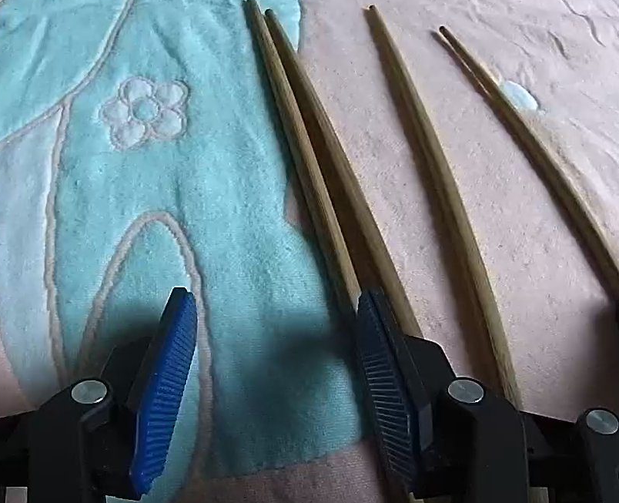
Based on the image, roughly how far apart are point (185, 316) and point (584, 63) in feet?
0.84

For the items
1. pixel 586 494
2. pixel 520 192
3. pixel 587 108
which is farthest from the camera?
pixel 587 108

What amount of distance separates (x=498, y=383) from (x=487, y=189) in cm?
7.6

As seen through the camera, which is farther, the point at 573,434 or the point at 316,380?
the point at 316,380

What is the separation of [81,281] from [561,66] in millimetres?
256

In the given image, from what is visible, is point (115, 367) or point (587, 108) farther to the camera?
point (587, 108)

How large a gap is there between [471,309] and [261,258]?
0.07 metres

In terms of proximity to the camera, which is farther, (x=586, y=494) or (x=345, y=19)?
(x=345, y=19)

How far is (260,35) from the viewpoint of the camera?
0.20m

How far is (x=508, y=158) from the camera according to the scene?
182 millimetres

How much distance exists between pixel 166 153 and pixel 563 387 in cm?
15.9

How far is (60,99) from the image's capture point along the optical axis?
0.559 feet

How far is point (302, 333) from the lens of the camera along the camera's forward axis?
136mm

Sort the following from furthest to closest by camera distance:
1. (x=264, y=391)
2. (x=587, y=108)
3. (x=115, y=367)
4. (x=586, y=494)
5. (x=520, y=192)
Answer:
(x=587, y=108) → (x=520, y=192) → (x=264, y=391) → (x=115, y=367) → (x=586, y=494)

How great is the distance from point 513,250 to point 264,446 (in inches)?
4.17

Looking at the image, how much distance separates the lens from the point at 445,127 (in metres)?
0.19

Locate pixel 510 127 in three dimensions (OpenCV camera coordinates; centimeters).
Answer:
(8.9, -5.2, 19.1)

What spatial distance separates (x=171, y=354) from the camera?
10.0 centimetres

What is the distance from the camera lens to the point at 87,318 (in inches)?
5.09

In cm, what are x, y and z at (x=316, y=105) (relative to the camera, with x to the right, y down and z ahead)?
(0.3, -5.6, 17.7)

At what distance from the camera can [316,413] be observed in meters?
0.12

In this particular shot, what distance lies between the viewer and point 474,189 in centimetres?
17.1

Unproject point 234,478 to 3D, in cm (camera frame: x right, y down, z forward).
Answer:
(-1.8, 6.0, 11.3)
